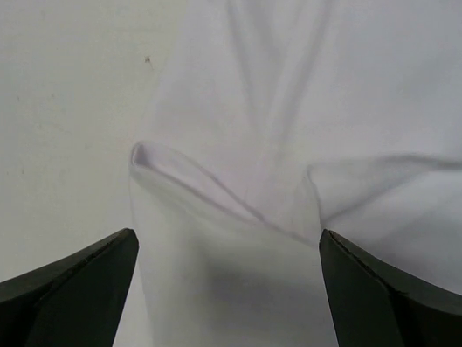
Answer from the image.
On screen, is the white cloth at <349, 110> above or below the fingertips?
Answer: The white cloth at <349, 110> appears above the fingertips in the frame.
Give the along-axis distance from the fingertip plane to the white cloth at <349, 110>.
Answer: Close to 3.1 inches.
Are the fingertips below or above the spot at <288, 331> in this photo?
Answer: The fingertips appear above the spot at <288, 331> in the photo.
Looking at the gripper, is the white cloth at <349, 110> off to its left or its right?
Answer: right
